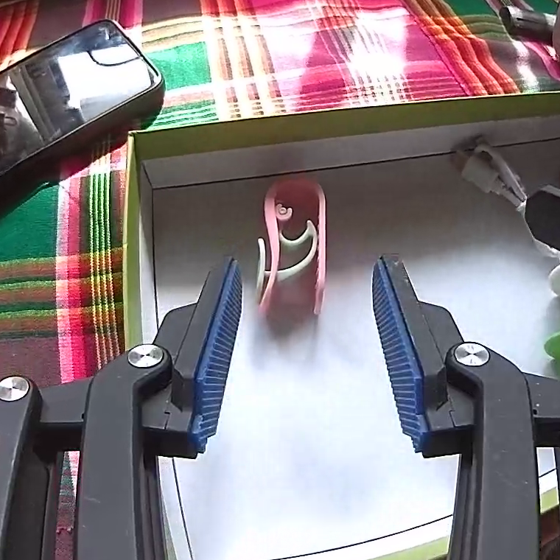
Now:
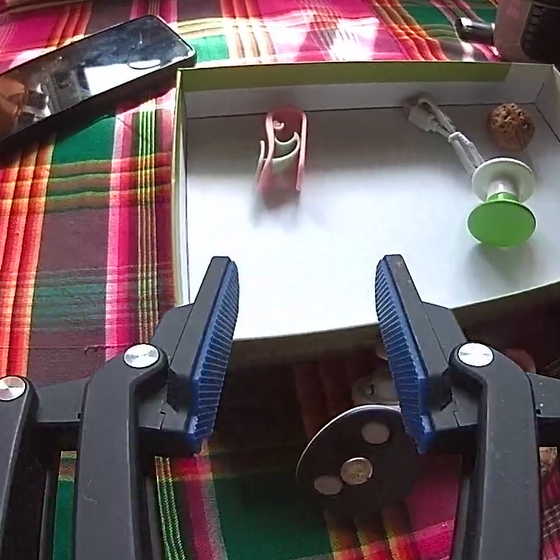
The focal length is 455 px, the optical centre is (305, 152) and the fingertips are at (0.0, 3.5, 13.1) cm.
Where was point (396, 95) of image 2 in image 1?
[446, 140]
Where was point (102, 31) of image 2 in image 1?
[48, 45]
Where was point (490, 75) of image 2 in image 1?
out of view
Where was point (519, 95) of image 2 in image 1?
out of view
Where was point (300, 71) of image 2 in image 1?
[312, 120]
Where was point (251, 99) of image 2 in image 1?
[244, 159]
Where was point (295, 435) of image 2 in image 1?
out of view
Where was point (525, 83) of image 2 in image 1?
out of view
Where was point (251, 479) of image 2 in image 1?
out of view
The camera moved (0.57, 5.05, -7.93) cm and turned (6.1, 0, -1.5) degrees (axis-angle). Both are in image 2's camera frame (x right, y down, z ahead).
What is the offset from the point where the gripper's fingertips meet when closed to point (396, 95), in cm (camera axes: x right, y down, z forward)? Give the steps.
Same point in image 1: (446, 140)
Lens distortion: small
Without the rotation = (446, 140) rotated by (-6.1, 0, 1.5) degrees = (446, 192)
Shift in y = 192 - 95 = 97 px
Pixels from centre = 192 - 152 = 40 px
Depth = (focal length · move down - pixels from centre · move ahead) / shift = (455 · 5.05 - 40 · (-7.93)) / 97 = (2297.75 - (-317.2)) / 97 = 2614.95 / 97 = 27.0 cm
Right of the camera ≈ 5.5 cm
Down from the camera ≈ -3.5 cm
From the fingertips = (right, down, depth) - fingertips = (5.5, -3.5, 27.0) - (0.0, 3.5, 13.1) = (5.5, -7.0, 13.9) cm
Would closing now pinch that exact spot? no
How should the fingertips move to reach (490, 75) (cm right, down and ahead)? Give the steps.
Same point in image 1: out of view, so can't triangulate
Estimated depth ≈ 26.8 cm
Right of the camera ≈ 11.7 cm
Down from the camera ≈ -4.9 cm
From the fingertips = (right, down, depth) - fingertips = (11.7, -4.9, 26.8) - (0.0, 3.5, 13.1) = (11.7, -8.4, 13.7) cm
Would closing now pinch that exact spot? no
